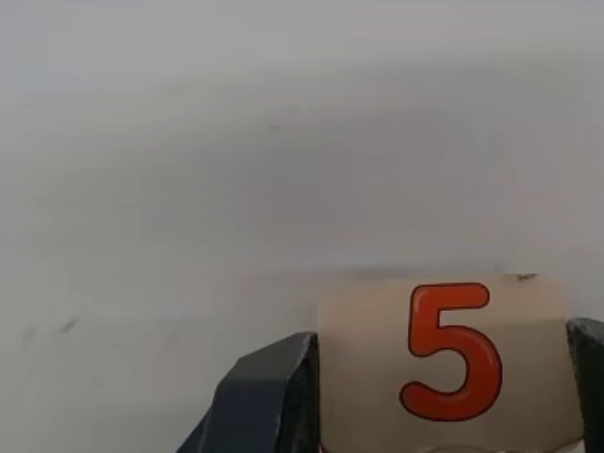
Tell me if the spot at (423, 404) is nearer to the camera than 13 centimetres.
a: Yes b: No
a
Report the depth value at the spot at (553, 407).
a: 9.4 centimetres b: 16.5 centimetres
a
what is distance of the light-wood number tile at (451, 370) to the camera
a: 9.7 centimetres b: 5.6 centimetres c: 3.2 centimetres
a
